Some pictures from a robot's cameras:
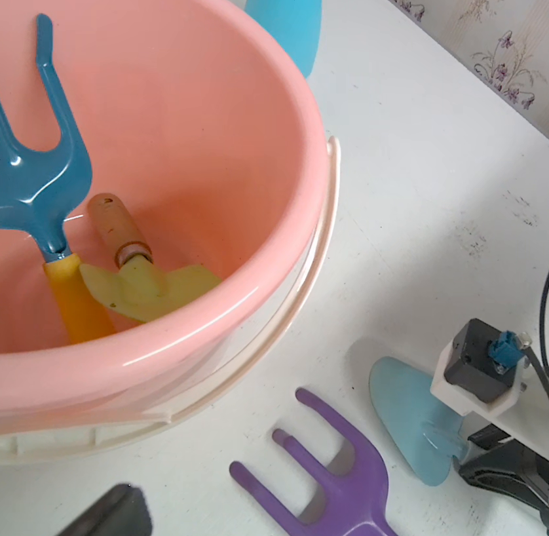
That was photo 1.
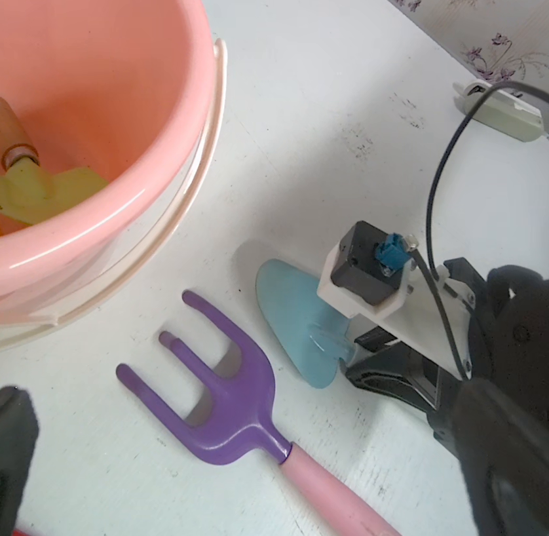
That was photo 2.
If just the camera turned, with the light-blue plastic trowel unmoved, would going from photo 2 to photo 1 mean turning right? no
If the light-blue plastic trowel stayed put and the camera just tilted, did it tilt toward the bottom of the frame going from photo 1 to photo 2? yes
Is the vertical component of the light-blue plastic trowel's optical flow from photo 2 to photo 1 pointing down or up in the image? down
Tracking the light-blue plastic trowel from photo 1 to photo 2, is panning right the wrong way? yes
